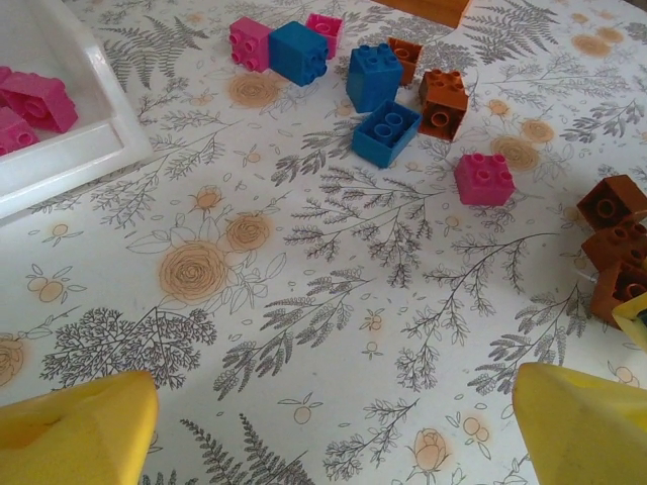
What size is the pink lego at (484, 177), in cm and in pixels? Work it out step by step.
Physical size: about 3.4 cm
Endpoints: (484, 156), (484, 204)
Size in the image = 204 - 156 = 48 px
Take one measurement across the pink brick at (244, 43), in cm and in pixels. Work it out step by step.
Physical size: about 3.3 cm
Endpoints: (230, 43), (268, 45)
Size in the image = sqrt((268 - 230)^2 + (45 - 43)^2) = 38 px
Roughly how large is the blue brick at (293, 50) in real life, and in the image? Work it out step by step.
Physical size: about 5.3 cm
Endpoints: (268, 37), (326, 69)
Size in the image = sqrt((326 - 268)^2 + (69 - 37)^2) = 66 px
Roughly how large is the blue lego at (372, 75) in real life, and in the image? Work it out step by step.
Physical size: about 4.3 cm
Endpoints: (359, 48), (384, 99)
Size in the image = sqrt((384 - 359)^2 + (99 - 48)^2) = 57 px
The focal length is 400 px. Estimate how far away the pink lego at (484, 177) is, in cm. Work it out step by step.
Depth = focal length * physical size / size in the image = 400 * 3.4 / 48 = 28.3 cm
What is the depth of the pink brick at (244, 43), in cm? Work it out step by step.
Depth = focal length * physical size / size in the image = 400 * 3.3 / 38 = 34.7 cm
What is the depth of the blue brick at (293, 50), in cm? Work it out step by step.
Depth = focal length * physical size / size in the image = 400 * 5.3 / 66 = 32.1 cm
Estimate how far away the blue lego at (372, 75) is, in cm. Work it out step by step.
Depth = focal length * physical size / size in the image = 400 * 4.3 / 57 = 30.2 cm
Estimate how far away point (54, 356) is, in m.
0.202
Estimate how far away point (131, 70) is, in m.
0.328
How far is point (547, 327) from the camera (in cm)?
23.5
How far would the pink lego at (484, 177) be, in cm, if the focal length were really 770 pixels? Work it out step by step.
Depth = focal length * physical size / size in the image = 770 * 3.4 / 48 = 54.5 cm
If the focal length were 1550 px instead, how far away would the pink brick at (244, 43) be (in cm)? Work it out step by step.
Depth = focal length * physical size / size in the image = 1550 * 3.3 / 38 = 134.6 cm
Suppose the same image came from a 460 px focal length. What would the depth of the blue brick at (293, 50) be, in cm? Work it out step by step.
Depth = focal length * physical size / size in the image = 460 * 5.3 / 66 = 36.9 cm
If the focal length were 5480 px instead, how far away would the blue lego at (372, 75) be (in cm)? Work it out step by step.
Depth = focal length * physical size / size in the image = 5480 * 4.3 / 57 = 413.4 cm
